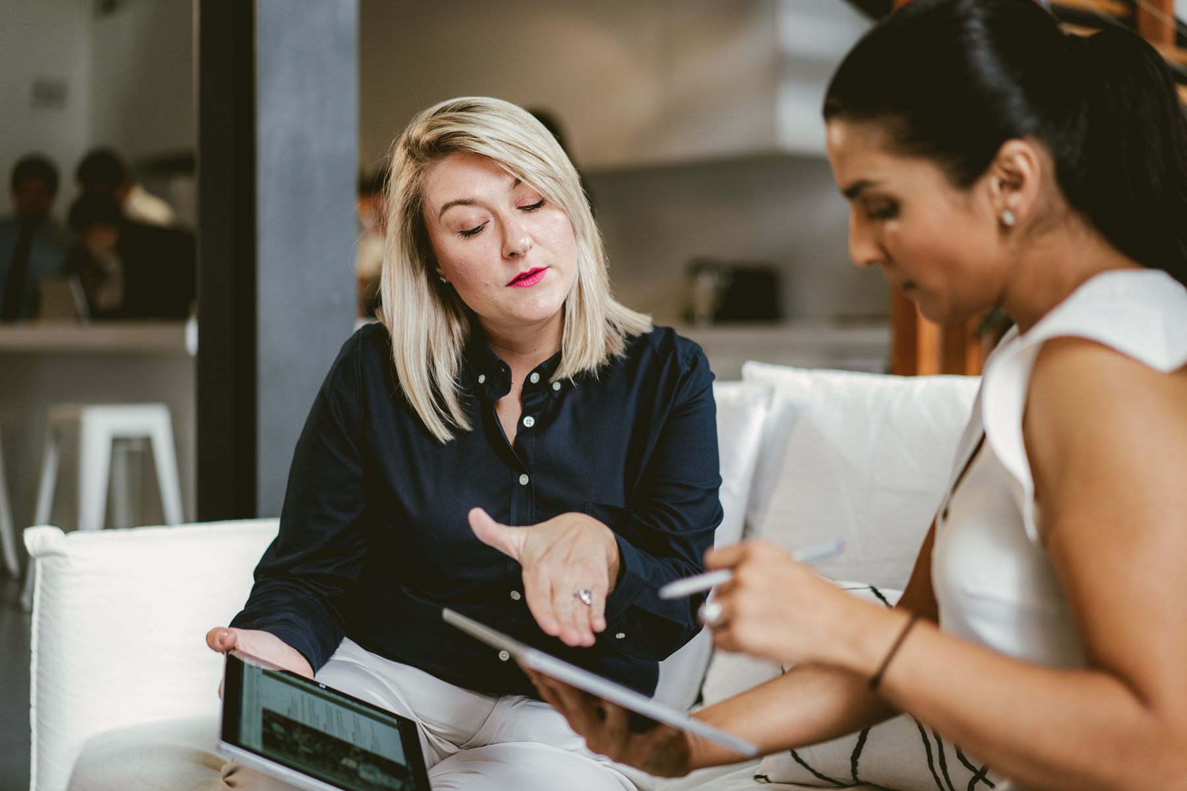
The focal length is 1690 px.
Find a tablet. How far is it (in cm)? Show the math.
Location: (599, 683)
Opposite edges: (442, 614), (755, 755)
Size in the image = √((755 − 442)² + (755 − 614)²) = 343 px
Actual size ≈ 23.6 cm
Distance from the camera = focal length × actual size / size in the image = 1690 × 23.6 / 343 = 116.3 cm
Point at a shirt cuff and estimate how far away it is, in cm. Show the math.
Location: (624, 583)
Opposite edges: (612, 630), (632, 546)
Size in the image = √((632 − 612)² + (630 − 546)²) = 86 px
Actual size ≈ 7.9 cm
Distance from the camera = focal length × actual size / size in the image = 1690 × 7.9 / 86 = 155.2 cm
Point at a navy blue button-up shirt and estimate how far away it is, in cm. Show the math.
Location: (427, 488)
Opposite edges: (260, 562), (716, 463)
Size in the image = √((716 − 260)² + (562 − 463)²) = 467 px
Actual size ≈ 47.4 cm
Distance from the camera = focal length × actual size / size in the image = 1690 × 47.4 / 467 = 171.5 cm
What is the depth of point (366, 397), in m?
1.743
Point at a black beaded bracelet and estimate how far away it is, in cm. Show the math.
Location: (891, 652)
Opposite edges: (870, 690), (916, 612)
Size in the image = √((916 − 870)² + (690 − 612)²) = 91 px
Actual size ≈ 6.4 cm
Distance from the camera = focal length × actual size / size in the image = 1690 × 6.4 / 91 = 118.9 cm
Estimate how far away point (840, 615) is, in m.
1.187
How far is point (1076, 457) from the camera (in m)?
1.175
